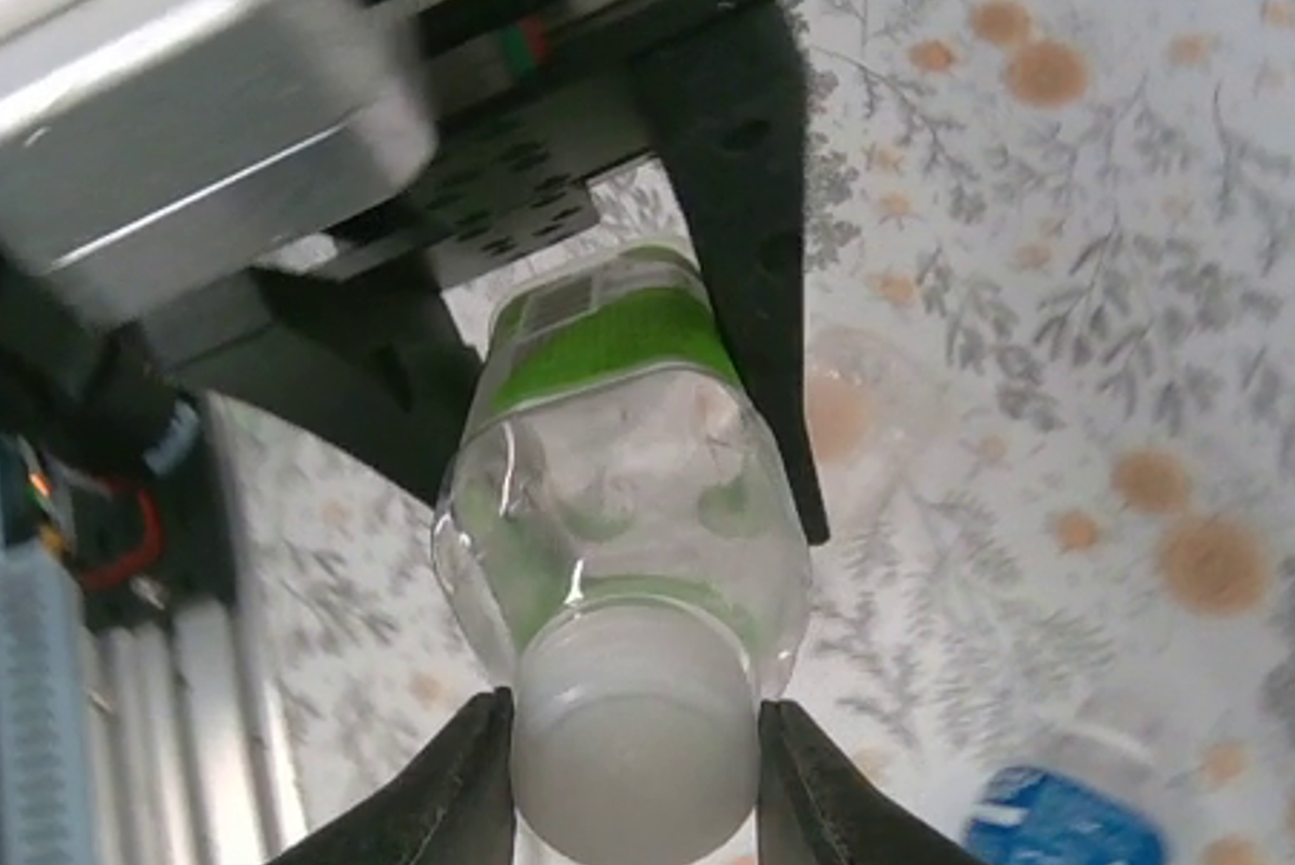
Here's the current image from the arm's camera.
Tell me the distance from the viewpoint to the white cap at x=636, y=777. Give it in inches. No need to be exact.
6 in
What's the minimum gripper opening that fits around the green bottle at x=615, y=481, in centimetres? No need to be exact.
6 cm
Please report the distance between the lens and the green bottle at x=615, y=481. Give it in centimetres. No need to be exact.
17 cm
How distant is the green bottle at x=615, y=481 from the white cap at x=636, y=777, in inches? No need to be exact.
2 in
